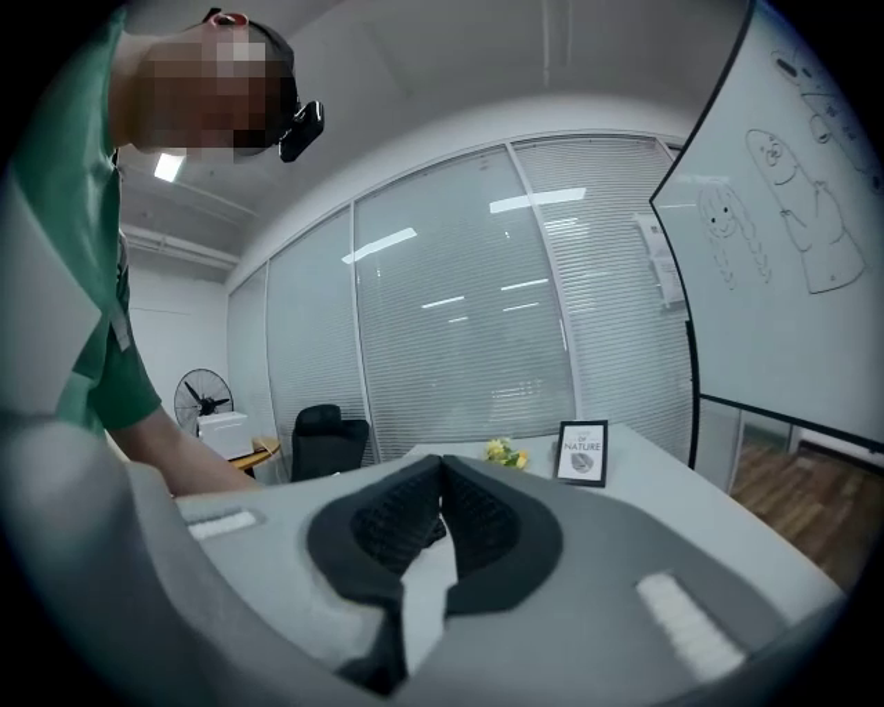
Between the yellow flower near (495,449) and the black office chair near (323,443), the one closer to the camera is the yellow flower.
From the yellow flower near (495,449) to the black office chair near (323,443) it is 96.3 centimetres.
